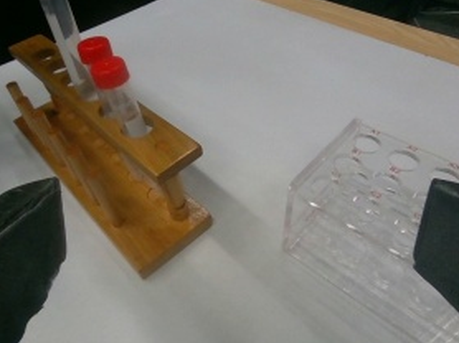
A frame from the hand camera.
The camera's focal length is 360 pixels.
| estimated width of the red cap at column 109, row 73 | 2.0 cm. |
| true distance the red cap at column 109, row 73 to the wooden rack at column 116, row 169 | 12.5 cm. |
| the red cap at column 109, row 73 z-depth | 20.2 cm. |
